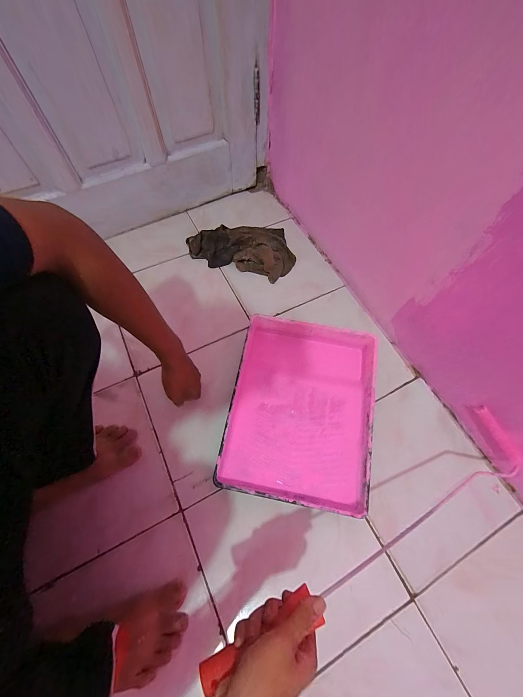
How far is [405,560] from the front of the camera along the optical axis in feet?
1.55

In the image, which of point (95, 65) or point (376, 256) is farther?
point (376, 256)

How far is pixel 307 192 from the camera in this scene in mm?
961

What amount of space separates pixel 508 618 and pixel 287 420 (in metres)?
0.48

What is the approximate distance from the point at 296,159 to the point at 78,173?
2.039 feet

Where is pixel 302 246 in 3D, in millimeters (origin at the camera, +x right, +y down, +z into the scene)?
(121, -303, 820)

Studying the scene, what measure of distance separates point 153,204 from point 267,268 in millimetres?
393

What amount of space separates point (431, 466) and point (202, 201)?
93.5 cm

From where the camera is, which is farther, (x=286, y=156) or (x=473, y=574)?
(x=286, y=156)

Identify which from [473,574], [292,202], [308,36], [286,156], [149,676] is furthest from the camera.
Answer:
[292,202]

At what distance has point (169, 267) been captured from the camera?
79.2 cm

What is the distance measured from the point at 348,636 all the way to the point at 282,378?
17.23 inches

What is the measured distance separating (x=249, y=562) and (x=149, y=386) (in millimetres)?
397

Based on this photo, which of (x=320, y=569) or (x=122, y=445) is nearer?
(x=320, y=569)

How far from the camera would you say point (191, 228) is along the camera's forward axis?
0.83 m

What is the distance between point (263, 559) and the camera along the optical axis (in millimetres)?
488

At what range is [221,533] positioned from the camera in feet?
1.66

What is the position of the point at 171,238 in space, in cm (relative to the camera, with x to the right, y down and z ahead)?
(-27.4, -33.2, 83.3)

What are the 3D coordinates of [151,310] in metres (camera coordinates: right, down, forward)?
(-0.163, -0.057, 0.410)

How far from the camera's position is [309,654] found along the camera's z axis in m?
0.29

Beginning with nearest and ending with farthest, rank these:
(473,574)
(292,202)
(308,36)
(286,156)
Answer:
(473,574) → (308,36) → (286,156) → (292,202)

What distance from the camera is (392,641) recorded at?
43.9 centimetres

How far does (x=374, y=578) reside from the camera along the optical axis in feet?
1.50
